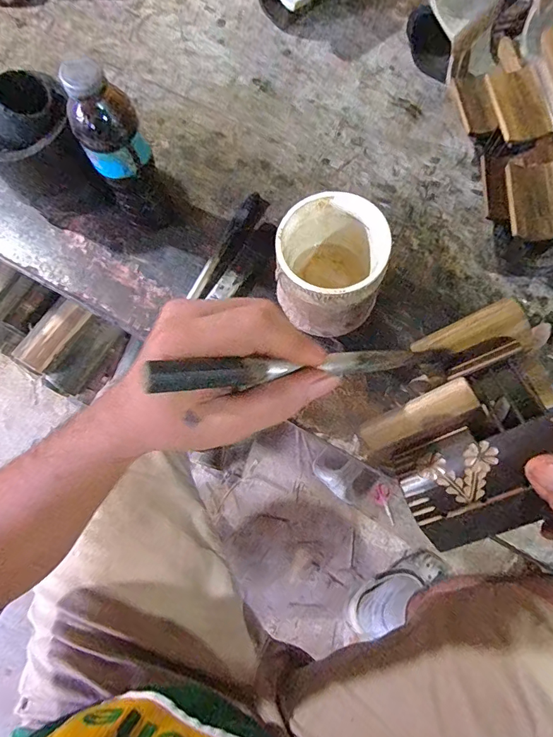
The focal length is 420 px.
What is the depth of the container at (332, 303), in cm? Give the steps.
Opposite edges: (332, 191), (332, 338)
Real size parallel to the image plane ≈ 14.3 cm
Apparent size = 338 − 191 = 147 px
Distance = focal length × real size ÷ apparent size = 420 × 14.3 ÷ 147 = 40.9 cm
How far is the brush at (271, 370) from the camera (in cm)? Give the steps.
Opposite edges: (145, 377), (404, 365)
Real size parallel to the image plane ≈ 14.1 cm
Apparent size = √((404 − 145)² + (377 − 365)²) = 259 px
Distance = focal length × real size ÷ apparent size = 420 × 14.1 ÷ 259 = 22.9 cm
